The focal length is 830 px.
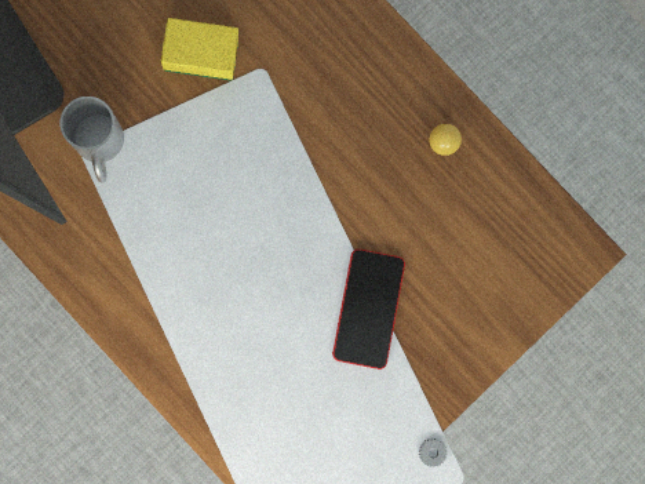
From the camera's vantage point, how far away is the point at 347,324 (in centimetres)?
112.1

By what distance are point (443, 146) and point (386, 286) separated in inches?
7.96

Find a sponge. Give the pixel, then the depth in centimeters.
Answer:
(200, 48), 111.0 centimeters

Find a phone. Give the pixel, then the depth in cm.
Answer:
(368, 309), 112.6 cm

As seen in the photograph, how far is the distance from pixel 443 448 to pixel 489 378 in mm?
116

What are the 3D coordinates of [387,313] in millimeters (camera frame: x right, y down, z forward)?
(88, 97, 1128)

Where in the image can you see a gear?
(427, 448)

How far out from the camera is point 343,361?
1116 millimetres

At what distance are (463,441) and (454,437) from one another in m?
0.024

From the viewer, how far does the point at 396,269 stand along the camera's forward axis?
44.67 inches

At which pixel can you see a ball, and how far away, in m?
(445,139), 1.126 m

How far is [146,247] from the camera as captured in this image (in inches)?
43.81

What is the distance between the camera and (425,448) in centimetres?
111.5

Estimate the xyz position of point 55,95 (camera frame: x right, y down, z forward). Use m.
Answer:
(-0.363, -0.199, 1.113)

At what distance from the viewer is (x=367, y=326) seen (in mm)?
1123

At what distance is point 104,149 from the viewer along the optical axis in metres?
1.057

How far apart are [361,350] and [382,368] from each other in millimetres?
37

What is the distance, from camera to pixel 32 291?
187.2 cm
